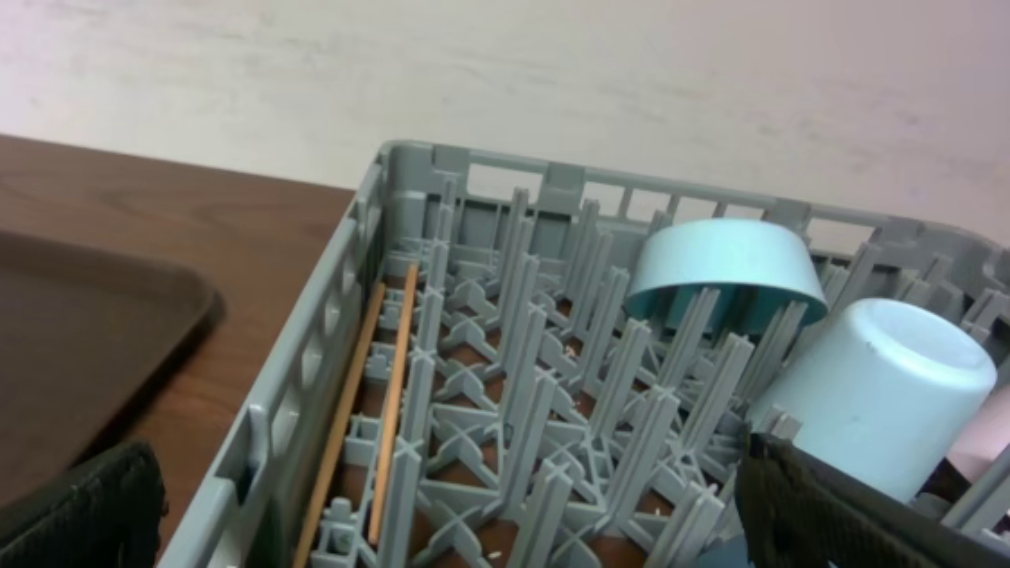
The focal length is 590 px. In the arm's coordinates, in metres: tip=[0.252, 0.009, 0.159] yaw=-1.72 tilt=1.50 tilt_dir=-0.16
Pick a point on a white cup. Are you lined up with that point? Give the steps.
White cup: at (883, 390)
Spot straight below the gripper: below the picture
Gap right in the picture ≈ 0.193 m
Gap up in the picture ≈ 0.124 m
Picture right, in the arm's axes = (cos(yaw), sin(yaw)) = (cos(-1.72), sin(-1.72)) = (-0.149, -0.989)
Picture up, in the arm's axes = (-sin(yaw), cos(yaw)) = (0.989, -0.149)
Move = gap right · picture right + gap up · picture up = 0.193 · (-0.149, -0.989) + 0.124 · (0.989, -0.149) = (0.094, -0.209) m
Target = tip + move = (0.252, 0.009) + (0.094, -0.209) = (0.346, -0.200) m
Length of the move = √(0.094² + (-0.209)²) = 0.229 m
Lined up (within 0.02 m)? 0.229 ≥ 0.02, so no
